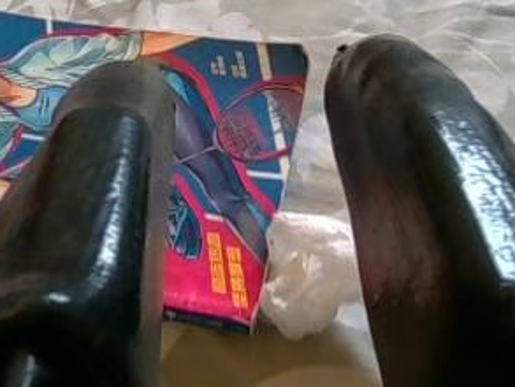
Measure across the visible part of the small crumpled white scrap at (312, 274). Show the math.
Actual span ≈ 5.5 cm
Edges: (305, 337), (320, 214)
Apparent span = √((320 − 305)² + (337 − 214)²) = 124 px
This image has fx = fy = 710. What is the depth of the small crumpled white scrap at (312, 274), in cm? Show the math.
Depth = focal length × actual span ÷ apparent span = 710 × 5.5 ÷ 124 = 31.5 cm
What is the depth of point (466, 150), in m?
0.07
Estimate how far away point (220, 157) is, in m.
0.33
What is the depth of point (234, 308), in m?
0.29
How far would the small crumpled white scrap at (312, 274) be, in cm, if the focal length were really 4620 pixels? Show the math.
Depth = focal length × actual span ÷ apparent span = 4620 × 5.5 ÷ 124 = 204.9 cm
